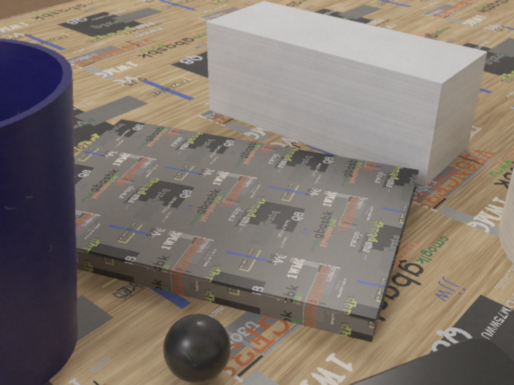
| pixel (327, 99) depth from viewpoint (centimeters) | 39.5 |
| measured distance pixel (289, 210) to the block near (345, 86) (centimeters) | 9.4 |
| range to the block near (345, 86) (centimeters) | 38.3 |
| the ball near (197, 348) or pixel (276, 200) farther away | pixel (276, 200) |
| Euclidean pixel (42, 94)–pixel (455, 137) (centimeters) | 24.8 |
| distance from camera to pixel (455, 137) (centimeters) | 39.3 |
| deeper of pixel (42, 94) and pixel (289, 210) | pixel (289, 210) |
| the ball near (197, 348) distance from pixel (197, 158) (centimeters) | 16.1 |
